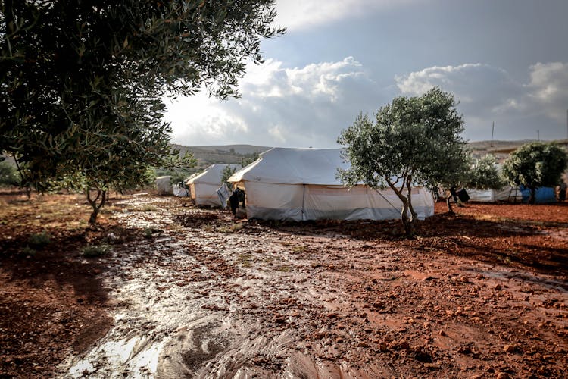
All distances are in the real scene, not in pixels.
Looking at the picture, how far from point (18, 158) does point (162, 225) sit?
43.1 ft

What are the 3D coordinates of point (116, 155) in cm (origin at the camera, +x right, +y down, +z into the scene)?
(-216, -44, 384)

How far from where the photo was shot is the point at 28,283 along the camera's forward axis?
6.28m

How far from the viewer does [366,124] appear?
11.7 m

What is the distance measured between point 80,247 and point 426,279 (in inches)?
410

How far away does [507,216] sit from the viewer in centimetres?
1805

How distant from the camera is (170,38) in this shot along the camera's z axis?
3.82 metres

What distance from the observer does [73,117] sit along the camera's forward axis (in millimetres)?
3420

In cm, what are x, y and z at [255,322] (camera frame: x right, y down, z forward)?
(-44, 205, 459)

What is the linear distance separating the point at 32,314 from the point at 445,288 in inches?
290

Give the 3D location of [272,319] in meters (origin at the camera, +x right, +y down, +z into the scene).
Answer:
(-0.18, 2.03, 4.66)

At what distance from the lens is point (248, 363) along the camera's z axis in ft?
11.6

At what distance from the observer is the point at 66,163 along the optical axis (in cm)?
337

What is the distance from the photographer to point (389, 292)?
5762 millimetres

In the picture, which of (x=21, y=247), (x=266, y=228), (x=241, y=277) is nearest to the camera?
(x=241, y=277)

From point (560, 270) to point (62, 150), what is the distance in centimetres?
1014

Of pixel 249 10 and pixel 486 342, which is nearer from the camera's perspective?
pixel 486 342

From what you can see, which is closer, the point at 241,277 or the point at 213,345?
the point at 213,345

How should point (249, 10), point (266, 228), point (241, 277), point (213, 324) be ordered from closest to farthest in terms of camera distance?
point (213, 324) → point (249, 10) → point (241, 277) → point (266, 228)

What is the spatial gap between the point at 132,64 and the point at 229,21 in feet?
7.93

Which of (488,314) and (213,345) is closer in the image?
(213,345)

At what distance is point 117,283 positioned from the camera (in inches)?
259

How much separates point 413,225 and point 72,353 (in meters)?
11.8
